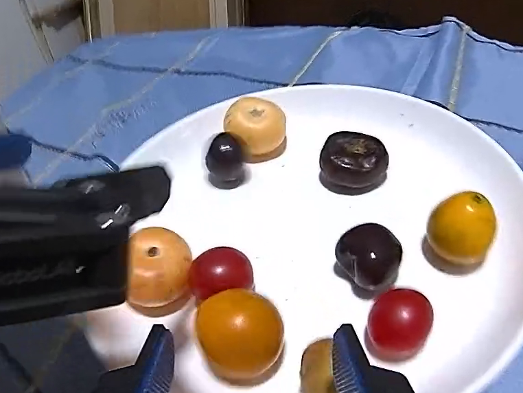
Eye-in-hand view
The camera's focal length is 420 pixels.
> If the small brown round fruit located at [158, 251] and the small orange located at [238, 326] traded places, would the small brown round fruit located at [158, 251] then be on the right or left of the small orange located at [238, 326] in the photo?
right
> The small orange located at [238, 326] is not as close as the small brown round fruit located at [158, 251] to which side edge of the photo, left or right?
left
